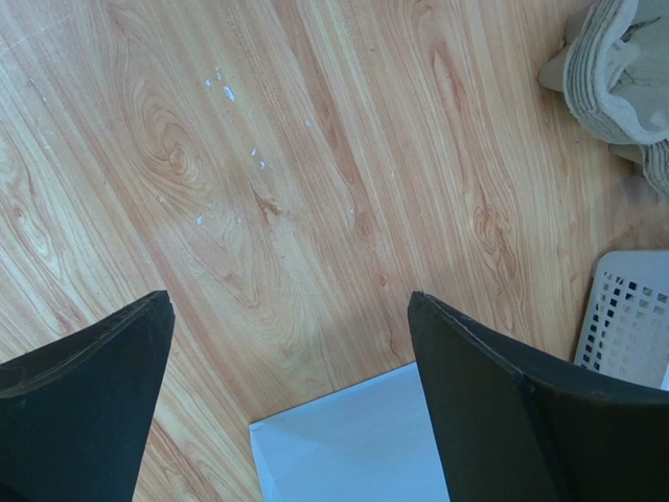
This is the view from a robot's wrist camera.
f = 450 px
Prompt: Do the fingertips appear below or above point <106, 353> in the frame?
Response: above

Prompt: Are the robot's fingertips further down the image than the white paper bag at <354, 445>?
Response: no

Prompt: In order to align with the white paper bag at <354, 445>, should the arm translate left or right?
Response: right

